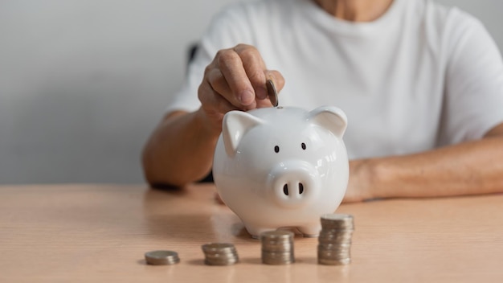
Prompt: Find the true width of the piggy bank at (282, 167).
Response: ~4 inches

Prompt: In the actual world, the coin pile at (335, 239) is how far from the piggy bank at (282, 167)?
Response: ~3 inches

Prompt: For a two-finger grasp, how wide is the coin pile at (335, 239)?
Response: ~1 inch

